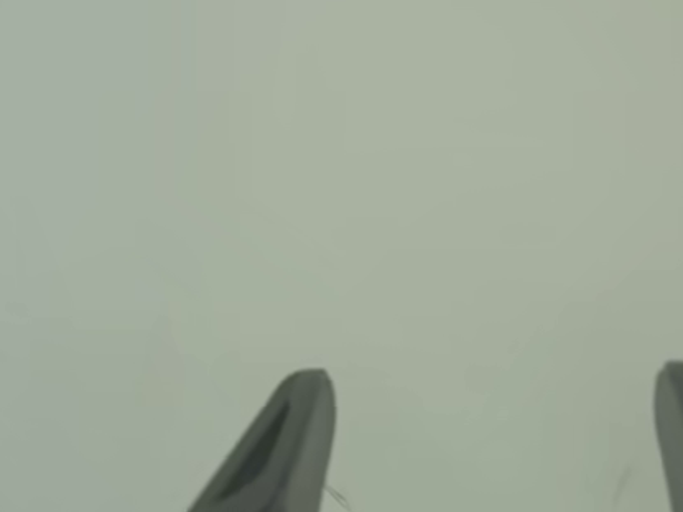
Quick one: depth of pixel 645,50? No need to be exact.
I'd say 47 centimetres.
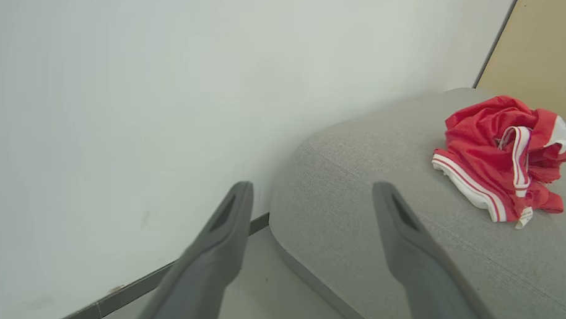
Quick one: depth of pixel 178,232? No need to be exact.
I'd say 60 centimetres.
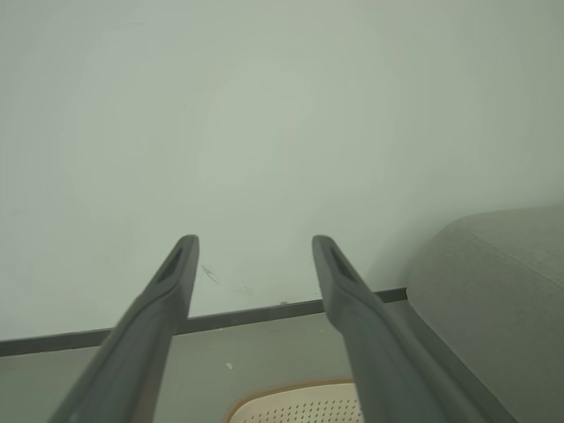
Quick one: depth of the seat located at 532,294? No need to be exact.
I'd say 45 centimetres.
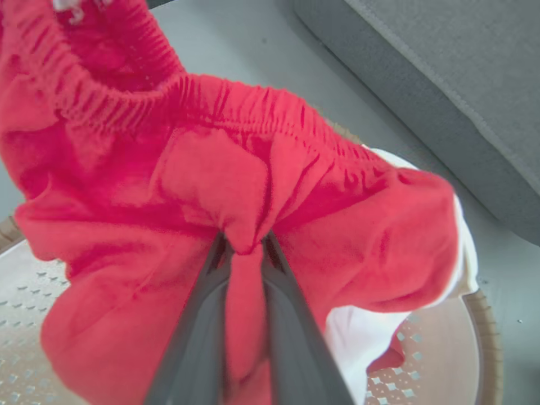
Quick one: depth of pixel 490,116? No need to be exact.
I'd say 27 centimetres.
